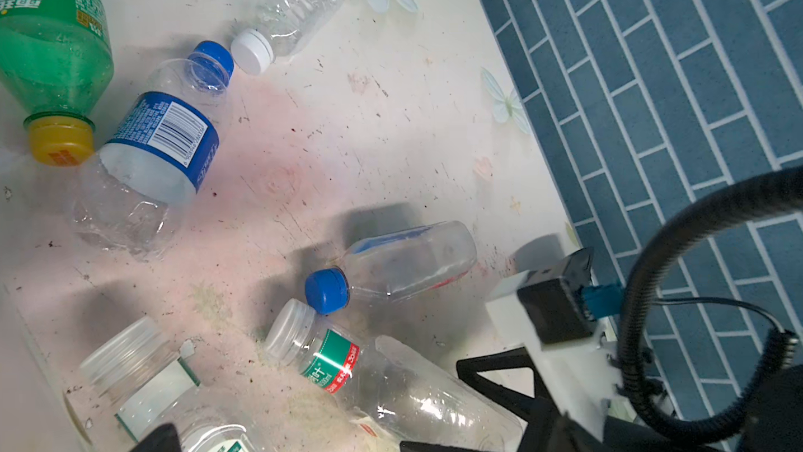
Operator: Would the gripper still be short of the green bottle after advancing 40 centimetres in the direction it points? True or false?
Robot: false
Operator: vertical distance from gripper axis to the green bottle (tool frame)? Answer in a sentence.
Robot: In the wrist view, the vertical jog that puts the tool tip in line with the green bottle is 8.4 centimetres up.
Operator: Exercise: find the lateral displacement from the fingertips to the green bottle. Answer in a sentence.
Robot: The side offset from the fingertips to the green bottle works out to 17.4 centimetres to the left.
